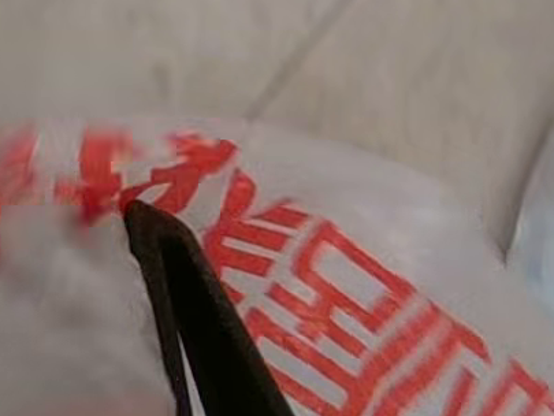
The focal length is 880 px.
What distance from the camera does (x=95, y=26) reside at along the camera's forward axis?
0.535 m

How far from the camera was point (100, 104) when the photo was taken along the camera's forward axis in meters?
0.536

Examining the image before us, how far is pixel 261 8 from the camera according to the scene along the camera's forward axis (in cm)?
56.1

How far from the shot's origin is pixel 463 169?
60.1cm

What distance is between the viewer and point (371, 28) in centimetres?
58.0

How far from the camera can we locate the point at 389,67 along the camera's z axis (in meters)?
0.584

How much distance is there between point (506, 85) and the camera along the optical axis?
0.604 m

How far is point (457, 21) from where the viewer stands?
1.947 ft
